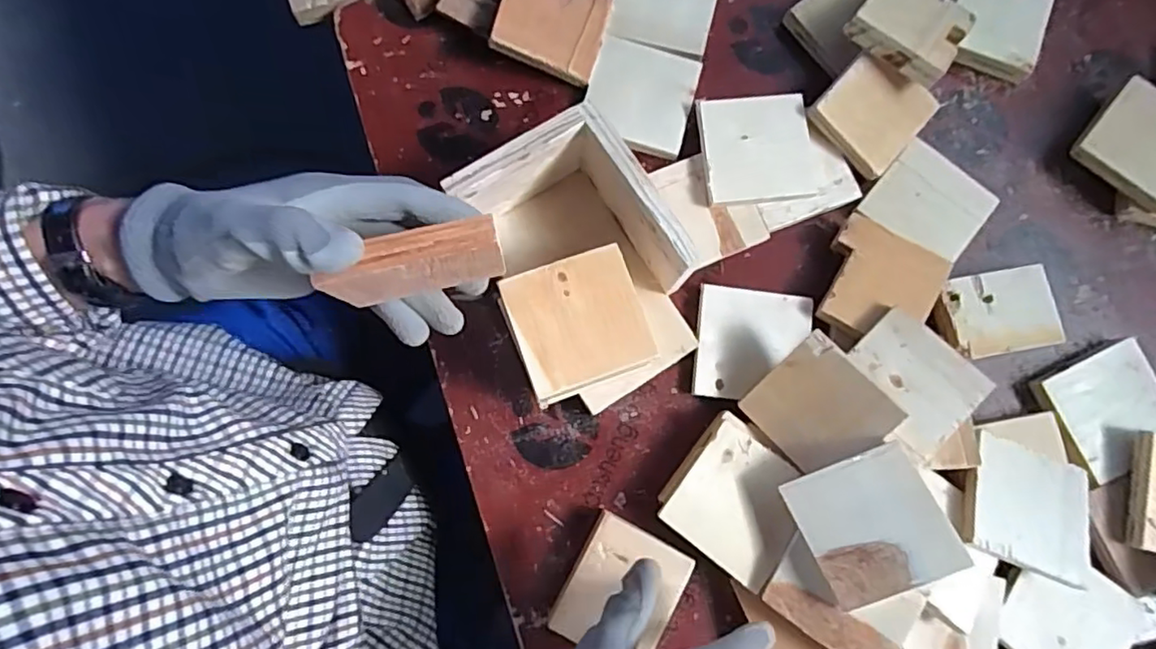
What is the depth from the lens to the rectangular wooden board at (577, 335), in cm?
44.2
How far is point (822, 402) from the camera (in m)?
0.462
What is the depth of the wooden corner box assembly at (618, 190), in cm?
47.8
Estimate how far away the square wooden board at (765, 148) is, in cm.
52.8
